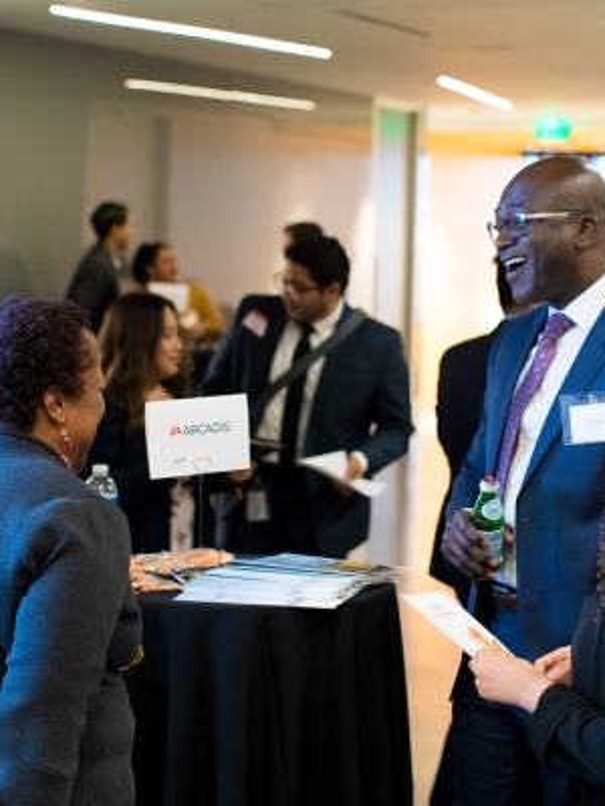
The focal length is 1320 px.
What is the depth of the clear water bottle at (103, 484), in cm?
355.3
